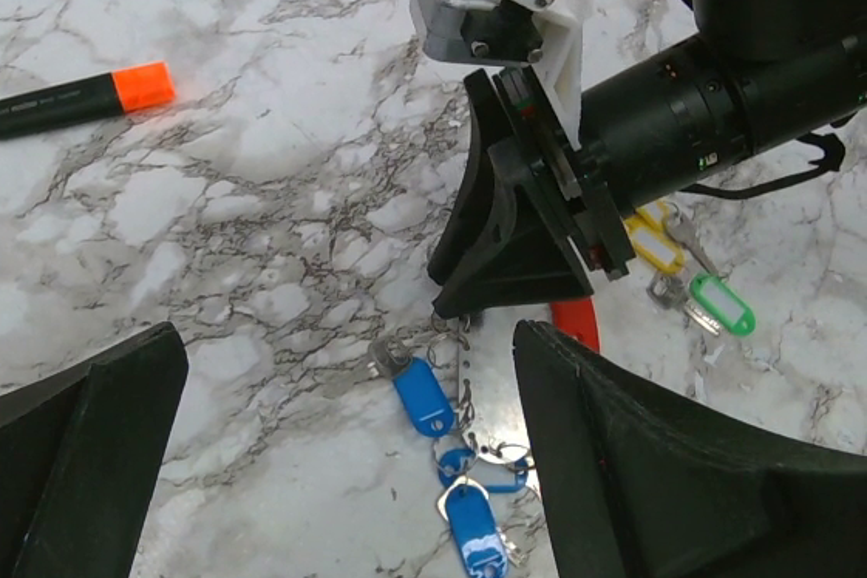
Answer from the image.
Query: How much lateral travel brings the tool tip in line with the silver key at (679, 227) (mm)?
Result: right by 213 millimeters
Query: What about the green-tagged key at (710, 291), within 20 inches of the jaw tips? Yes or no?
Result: yes
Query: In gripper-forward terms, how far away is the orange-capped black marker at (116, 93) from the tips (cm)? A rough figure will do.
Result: about 23 centimeters
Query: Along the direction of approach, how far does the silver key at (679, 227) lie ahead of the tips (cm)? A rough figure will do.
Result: about 20 centimeters
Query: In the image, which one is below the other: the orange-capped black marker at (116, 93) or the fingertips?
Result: the fingertips
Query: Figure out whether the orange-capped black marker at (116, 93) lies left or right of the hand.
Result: left
